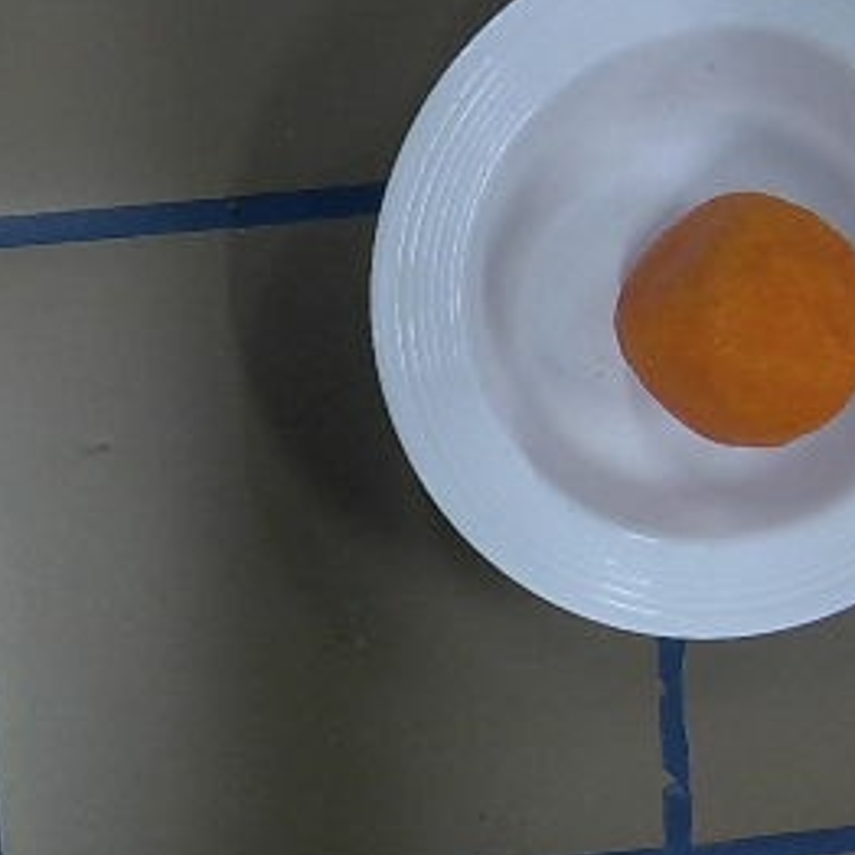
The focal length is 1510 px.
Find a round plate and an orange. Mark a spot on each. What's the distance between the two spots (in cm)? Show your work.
Round plate: at (706, 60), depth ≈ 47.2 cm
Orange: at (748, 321), depth ≈ 43.4 cm
Gap across the image ≈ 8.5 cm
Depth gap = 47.2 − 43.4 = 3.8 cm
Total distance = √(gap across the image² + depth gap²) = √(8.5² + 3.8²) = 9.3 cm
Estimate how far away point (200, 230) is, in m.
0.490
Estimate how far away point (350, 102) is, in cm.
48.7
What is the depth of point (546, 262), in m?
0.490
